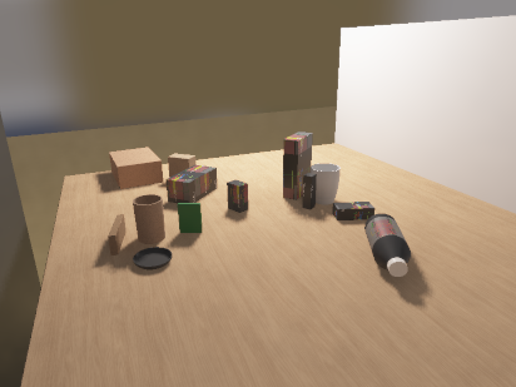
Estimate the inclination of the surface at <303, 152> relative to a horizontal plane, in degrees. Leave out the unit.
90
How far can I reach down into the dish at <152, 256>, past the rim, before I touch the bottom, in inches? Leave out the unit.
0.4
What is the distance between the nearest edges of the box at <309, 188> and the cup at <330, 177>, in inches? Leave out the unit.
0.5
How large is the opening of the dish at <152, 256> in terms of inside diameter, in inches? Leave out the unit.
2.9
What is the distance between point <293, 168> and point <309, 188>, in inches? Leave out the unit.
3.2
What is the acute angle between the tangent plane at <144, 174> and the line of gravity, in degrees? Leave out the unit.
0
